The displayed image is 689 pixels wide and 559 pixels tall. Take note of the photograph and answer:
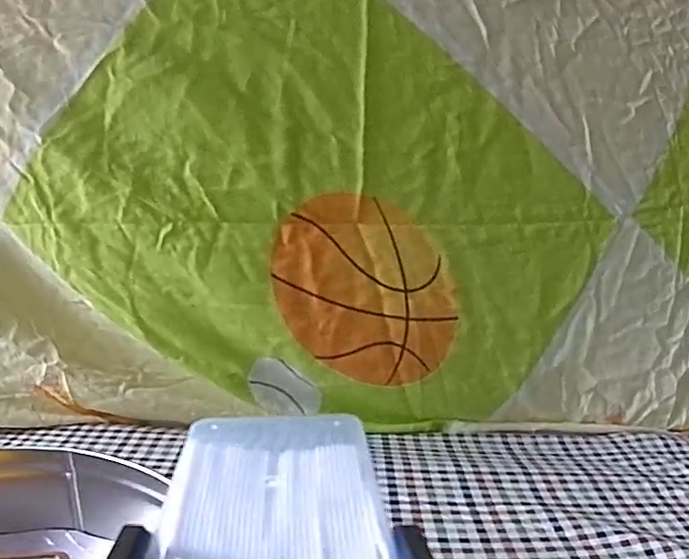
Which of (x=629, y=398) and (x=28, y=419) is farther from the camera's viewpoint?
(x=629, y=398)

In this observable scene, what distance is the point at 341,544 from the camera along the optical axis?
106 millimetres

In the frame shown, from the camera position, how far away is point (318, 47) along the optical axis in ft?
1.394

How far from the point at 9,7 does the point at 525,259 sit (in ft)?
1.625

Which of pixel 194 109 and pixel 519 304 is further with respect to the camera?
pixel 519 304

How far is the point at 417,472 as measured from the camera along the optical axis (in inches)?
16.13

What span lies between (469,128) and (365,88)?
0.090 m

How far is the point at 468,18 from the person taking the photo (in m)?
0.437

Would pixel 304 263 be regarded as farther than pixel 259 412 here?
No

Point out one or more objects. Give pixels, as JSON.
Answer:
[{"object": "clear ribbed plastic box", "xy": [273, 550]}]

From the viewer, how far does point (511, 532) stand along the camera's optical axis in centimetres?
32.4

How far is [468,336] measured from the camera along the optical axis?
0.467 m

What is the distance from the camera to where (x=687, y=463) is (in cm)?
42.4

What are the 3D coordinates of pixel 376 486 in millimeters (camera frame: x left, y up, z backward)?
(-8, -49, -127)

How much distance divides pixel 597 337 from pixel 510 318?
9.5 centimetres

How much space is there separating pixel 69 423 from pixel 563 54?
1.839 feet

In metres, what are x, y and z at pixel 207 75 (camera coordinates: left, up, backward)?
(0.102, 0.166, -0.417)

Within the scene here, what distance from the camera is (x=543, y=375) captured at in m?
0.484
